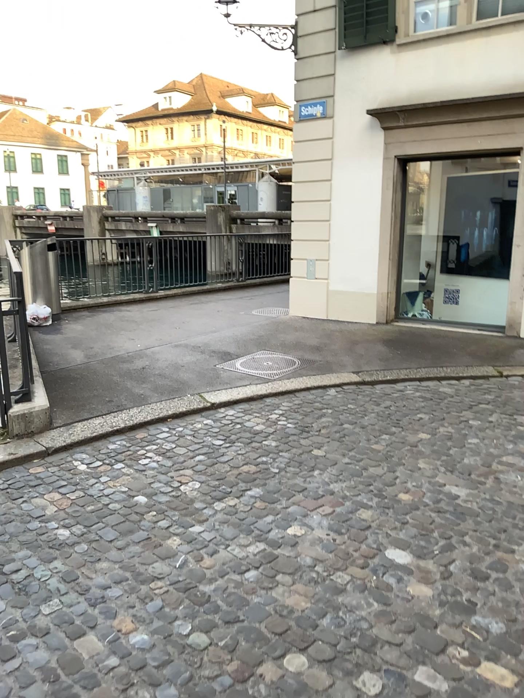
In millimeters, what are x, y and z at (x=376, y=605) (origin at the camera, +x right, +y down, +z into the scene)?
(455, 1036, 2332)

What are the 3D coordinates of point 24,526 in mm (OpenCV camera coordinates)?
(-1273, 958, 3107)

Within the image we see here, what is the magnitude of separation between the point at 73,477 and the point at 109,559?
42.2 inches

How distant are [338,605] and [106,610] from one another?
950 mm

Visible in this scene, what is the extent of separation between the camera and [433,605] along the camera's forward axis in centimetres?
232

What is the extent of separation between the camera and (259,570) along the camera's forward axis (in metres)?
2.62

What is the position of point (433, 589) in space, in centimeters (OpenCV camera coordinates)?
(71, 101, 242)

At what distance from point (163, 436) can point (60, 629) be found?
6.97 feet

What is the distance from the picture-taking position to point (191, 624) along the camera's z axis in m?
2.29

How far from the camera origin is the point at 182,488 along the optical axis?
350 cm

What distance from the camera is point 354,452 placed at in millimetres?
3881

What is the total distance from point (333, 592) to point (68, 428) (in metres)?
2.77

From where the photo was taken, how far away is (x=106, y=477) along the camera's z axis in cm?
369

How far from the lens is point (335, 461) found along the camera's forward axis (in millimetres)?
3770

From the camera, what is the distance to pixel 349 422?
4.45m

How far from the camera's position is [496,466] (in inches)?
140
